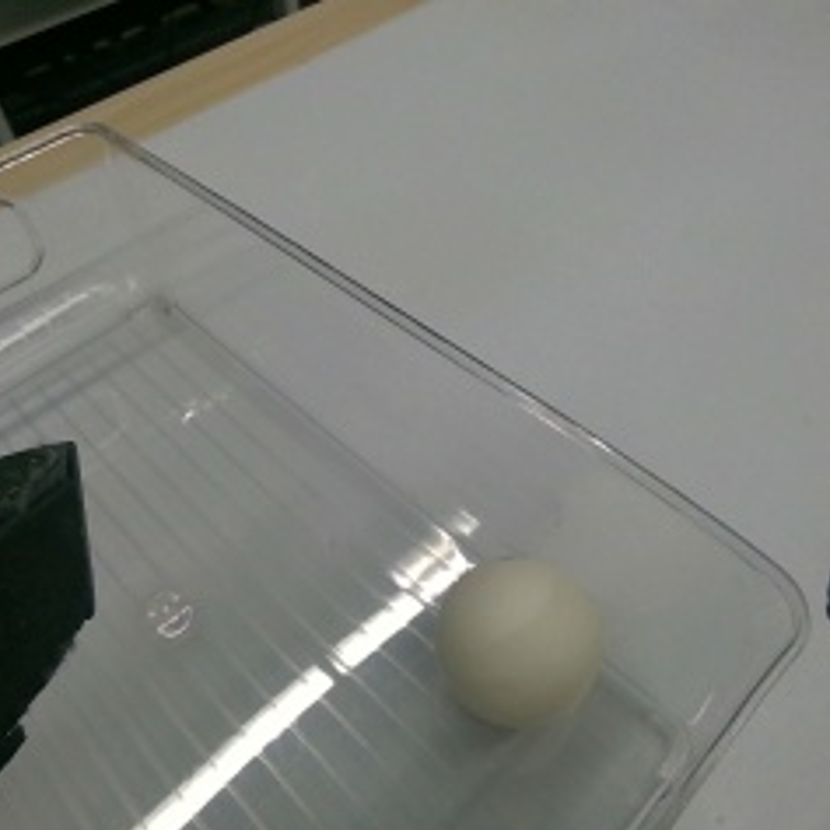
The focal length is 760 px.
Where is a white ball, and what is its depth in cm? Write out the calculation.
Location: (520, 621)
Endpoints: (520, 562), (520, 726)
Size in pixels = 726 − 562 = 164 px
Real size ≈ 3.7 cm
Depth = focal length × real size / size in pixels = 760 × 3.7 / 164 = 17.1 cm
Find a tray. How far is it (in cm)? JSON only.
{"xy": [68, 306], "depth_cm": 31.7}
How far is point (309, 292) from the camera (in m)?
0.224
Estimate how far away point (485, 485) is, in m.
0.246
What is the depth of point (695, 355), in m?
0.276
